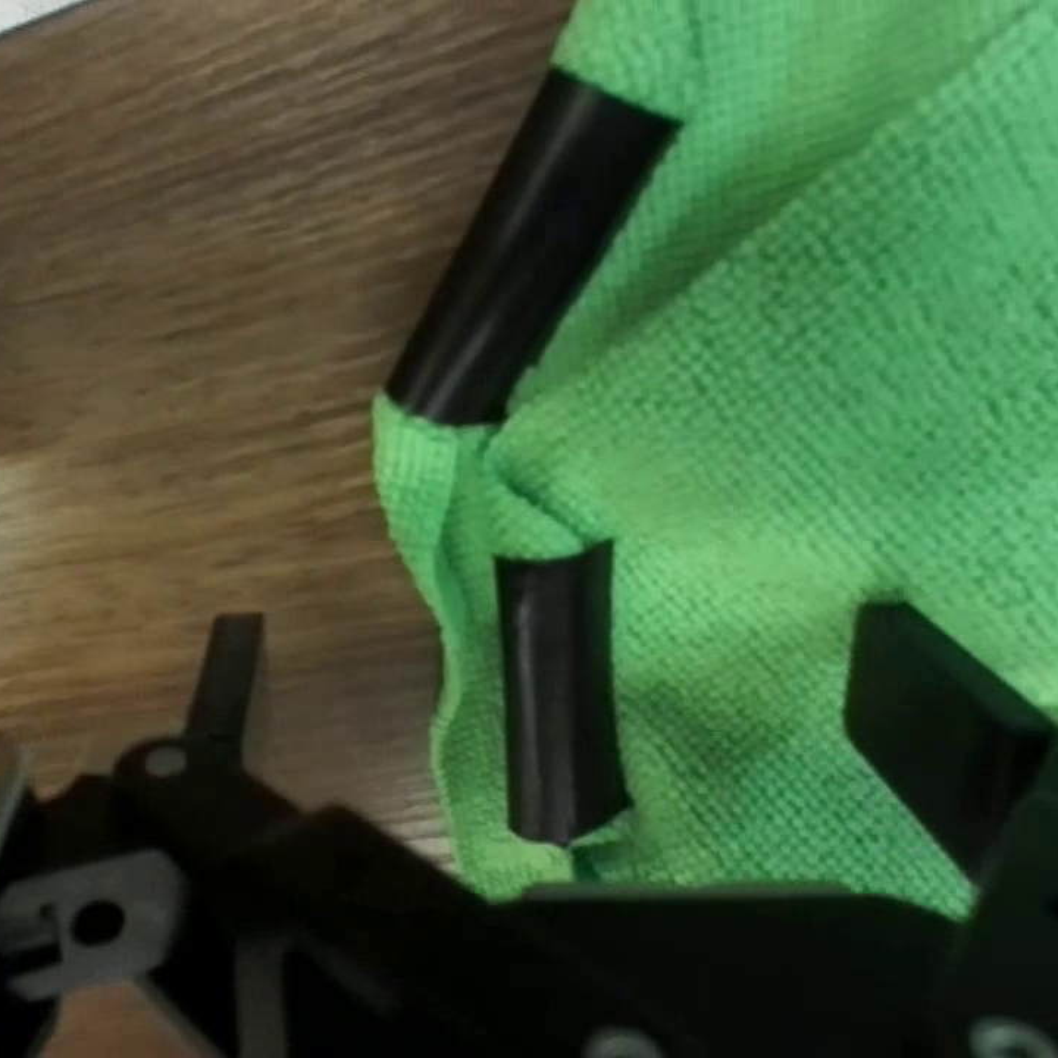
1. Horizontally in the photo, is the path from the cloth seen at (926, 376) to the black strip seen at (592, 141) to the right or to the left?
left
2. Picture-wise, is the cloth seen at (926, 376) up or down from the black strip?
down
